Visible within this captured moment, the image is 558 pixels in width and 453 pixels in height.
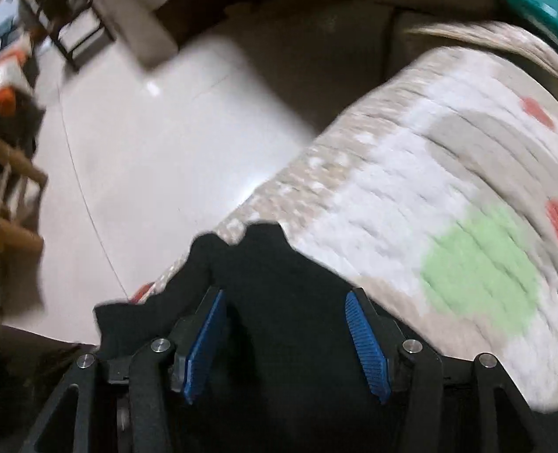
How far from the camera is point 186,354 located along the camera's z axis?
7.1 centimetres

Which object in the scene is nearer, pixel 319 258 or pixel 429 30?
pixel 319 258

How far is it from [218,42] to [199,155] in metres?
0.470

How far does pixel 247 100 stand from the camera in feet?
2.094

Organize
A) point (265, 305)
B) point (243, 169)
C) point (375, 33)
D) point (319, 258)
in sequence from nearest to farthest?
point (265, 305)
point (319, 258)
point (243, 169)
point (375, 33)

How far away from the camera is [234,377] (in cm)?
11.1

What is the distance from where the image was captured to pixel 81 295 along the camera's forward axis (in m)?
0.545

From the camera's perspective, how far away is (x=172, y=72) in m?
0.726

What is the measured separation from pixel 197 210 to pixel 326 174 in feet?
1.438

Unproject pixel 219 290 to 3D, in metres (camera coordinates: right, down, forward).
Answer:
(-0.025, 0.027, 0.110)

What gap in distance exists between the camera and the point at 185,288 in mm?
140

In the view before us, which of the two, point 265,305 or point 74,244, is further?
point 74,244

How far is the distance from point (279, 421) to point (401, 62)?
538 millimetres

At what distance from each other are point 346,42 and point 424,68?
62.8 cm

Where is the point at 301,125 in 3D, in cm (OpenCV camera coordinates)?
(5.1, -23.4, 59.3)

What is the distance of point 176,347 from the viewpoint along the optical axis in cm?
7.4

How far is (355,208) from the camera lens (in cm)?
15.8

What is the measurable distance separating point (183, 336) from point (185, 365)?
0.014 metres

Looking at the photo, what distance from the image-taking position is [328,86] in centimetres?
62.0

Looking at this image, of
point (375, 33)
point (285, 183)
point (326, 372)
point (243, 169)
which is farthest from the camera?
point (375, 33)

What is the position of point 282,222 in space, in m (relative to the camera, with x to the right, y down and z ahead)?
(0.003, -0.003, 0.173)

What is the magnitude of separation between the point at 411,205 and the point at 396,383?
0.375 feet

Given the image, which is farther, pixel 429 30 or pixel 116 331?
pixel 429 30
